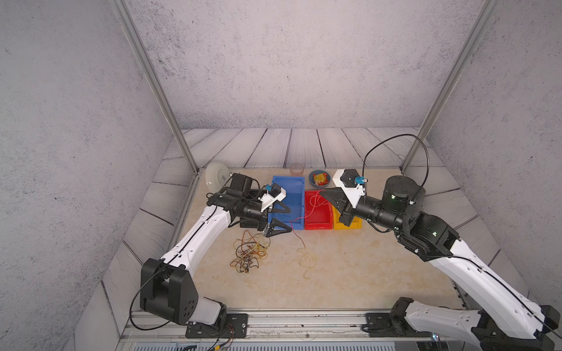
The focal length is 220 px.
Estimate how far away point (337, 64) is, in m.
0.86
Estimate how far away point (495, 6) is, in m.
0.70
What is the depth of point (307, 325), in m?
0.76
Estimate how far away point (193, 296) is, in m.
0.45
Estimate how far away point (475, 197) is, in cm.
80.8
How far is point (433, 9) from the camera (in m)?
0.74
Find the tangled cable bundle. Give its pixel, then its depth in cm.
(249, 250), 90.4 cm
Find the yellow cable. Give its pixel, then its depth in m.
(315, 246), 0.948 m
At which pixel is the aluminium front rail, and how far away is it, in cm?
(281, 329), 74.5 cm
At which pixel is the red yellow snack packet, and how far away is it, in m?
(322, 178), 1.136 m
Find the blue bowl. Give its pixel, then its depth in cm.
(322, 178), 113.6 cm
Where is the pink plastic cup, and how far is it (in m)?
(296, 170), 1.147 m
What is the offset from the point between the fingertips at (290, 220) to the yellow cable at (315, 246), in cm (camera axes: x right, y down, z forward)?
10.9, 15.1, 23.5
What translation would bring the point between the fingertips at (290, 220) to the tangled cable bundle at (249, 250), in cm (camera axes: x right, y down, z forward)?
-16.7, 15.4, 19.1
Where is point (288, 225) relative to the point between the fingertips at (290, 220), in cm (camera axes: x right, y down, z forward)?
-0.8, 1.0, -3.5
